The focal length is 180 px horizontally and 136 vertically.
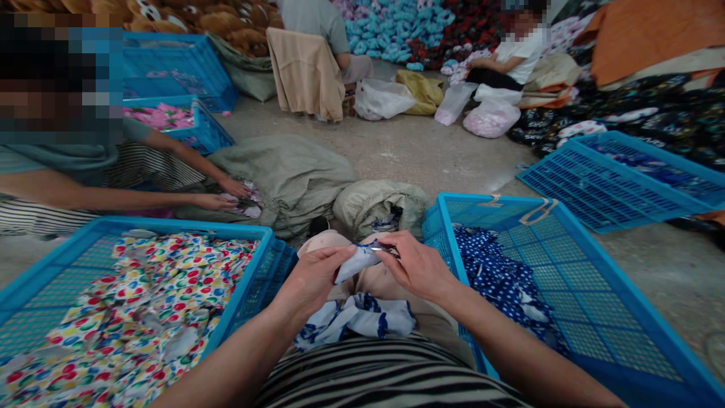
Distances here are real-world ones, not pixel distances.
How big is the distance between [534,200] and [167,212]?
5.531 ft

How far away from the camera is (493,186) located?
1329 millimetres

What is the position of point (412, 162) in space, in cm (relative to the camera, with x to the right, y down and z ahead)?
(35.3, -45.3, 138.2)

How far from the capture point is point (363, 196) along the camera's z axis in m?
0.794

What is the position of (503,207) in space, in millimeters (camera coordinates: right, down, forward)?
(580, 6, 750)

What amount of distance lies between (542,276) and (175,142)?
1.616 metres

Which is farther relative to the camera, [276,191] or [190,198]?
[276,191]

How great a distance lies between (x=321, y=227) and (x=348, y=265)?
718 millimetres

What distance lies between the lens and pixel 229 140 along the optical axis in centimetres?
112.0

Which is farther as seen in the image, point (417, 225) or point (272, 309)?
point (417, 225)

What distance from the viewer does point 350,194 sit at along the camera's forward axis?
80.0 centimetres

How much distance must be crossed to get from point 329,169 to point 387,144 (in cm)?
77.8

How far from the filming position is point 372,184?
0.836 m

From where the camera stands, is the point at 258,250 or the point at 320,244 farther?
the point at 258,250

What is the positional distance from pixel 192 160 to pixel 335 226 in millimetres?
737

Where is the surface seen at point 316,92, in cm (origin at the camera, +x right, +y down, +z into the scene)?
(-37.4, -110.0, 128.0)

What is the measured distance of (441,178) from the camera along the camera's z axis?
1280 mm

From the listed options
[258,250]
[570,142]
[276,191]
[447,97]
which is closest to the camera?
[258,250]

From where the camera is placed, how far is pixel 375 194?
78.5 centimetres

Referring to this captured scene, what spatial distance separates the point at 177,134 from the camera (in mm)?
757

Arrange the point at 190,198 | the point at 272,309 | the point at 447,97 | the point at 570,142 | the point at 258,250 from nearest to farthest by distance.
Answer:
the point at 272,309 < the point at 258,250 < the point at 190,198 < the point at 570,142 < the point at 447,97

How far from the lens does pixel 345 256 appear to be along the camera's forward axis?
0.244 metres

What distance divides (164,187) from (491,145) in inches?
94.57
